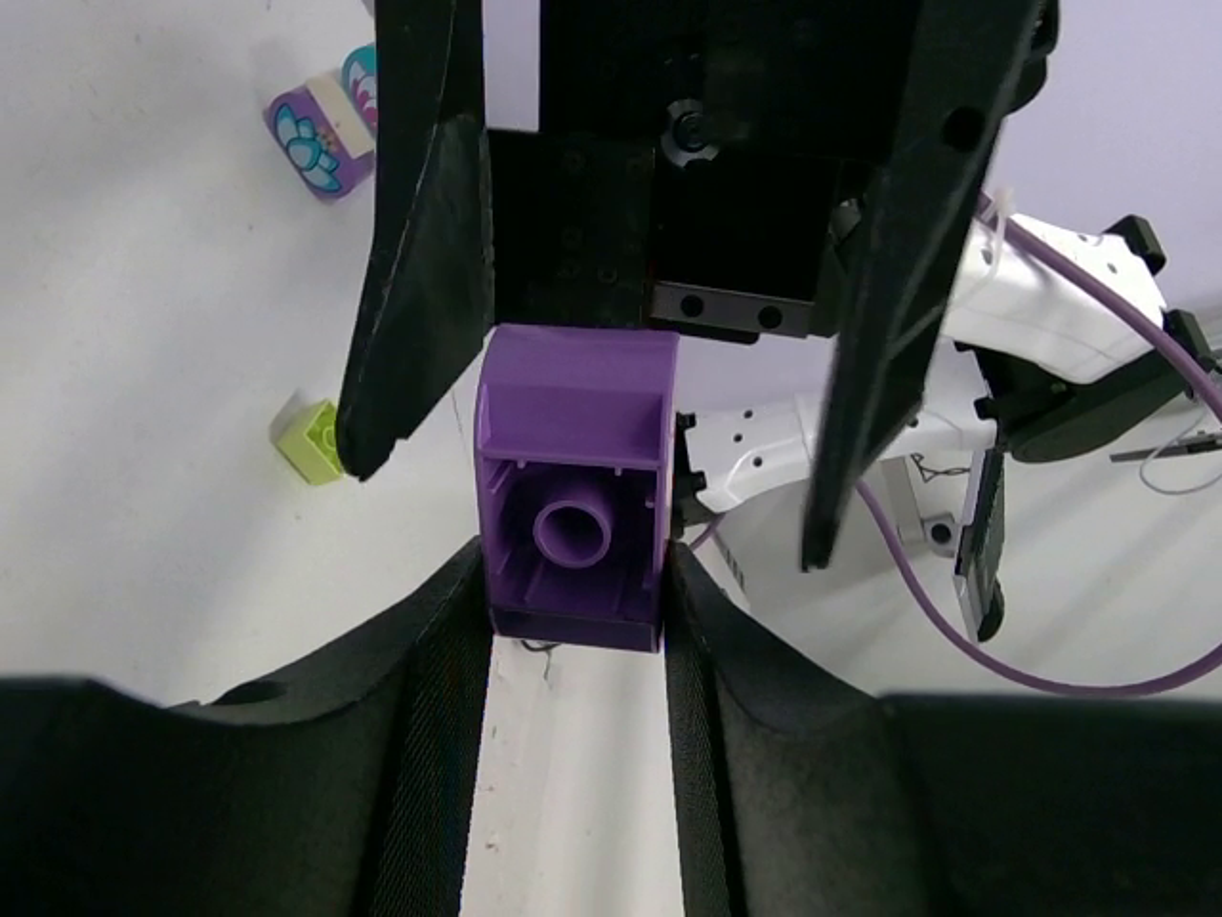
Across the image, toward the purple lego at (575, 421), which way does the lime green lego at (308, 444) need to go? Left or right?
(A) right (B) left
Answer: A
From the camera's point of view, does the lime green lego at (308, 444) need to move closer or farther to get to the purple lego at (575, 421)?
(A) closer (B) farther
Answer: A
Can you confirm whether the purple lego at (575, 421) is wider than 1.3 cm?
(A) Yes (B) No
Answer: A
